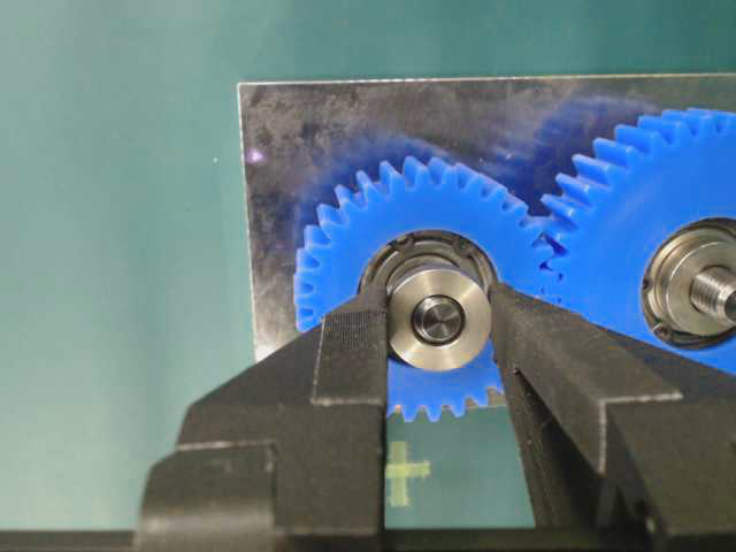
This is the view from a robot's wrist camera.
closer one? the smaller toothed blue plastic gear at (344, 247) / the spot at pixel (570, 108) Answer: smaller toothed blue plastic gear at (344, 247)
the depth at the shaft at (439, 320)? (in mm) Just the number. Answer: 165
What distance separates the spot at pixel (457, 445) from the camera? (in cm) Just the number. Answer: 26.4
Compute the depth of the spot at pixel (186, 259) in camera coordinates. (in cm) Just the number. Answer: 23.8
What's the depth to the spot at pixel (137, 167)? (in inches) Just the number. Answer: 9.0
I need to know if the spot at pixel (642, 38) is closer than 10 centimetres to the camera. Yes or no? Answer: no
